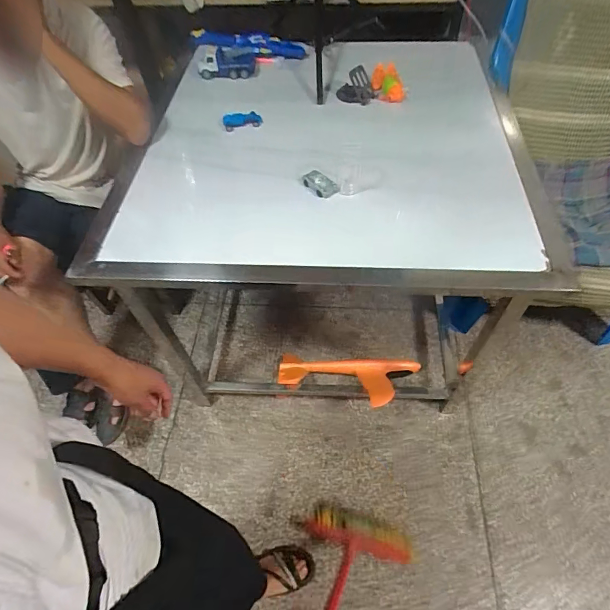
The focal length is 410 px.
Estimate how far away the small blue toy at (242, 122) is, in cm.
94.9
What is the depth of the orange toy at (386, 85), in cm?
103.8
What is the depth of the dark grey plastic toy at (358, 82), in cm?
99.3
